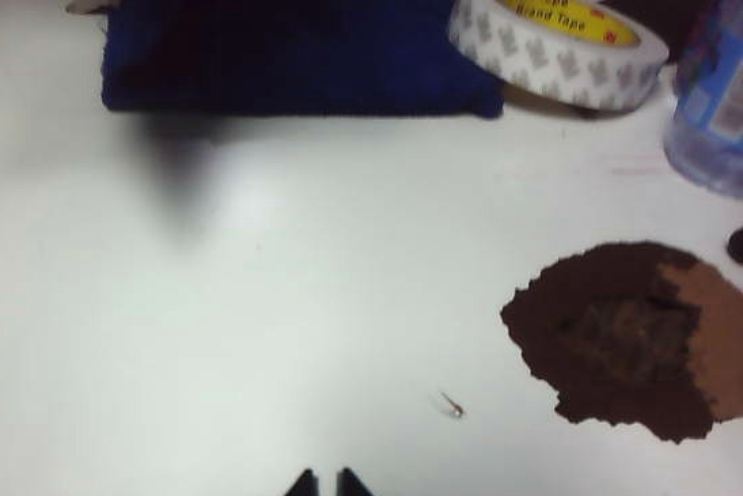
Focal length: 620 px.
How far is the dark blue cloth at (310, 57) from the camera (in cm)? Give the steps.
True span ~ 18.7 cm
Endpoints: (105, 56), (464, 58)
Apparent span = sqrt((464 - 105)**2 + (58 - 56)**2) = 359 px
Depth = focal length * true span / apparent span = 620 * 18.7 / 359 = 32.3 cm
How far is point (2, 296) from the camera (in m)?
0.215
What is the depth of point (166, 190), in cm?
25.7
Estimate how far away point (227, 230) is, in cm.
23.9
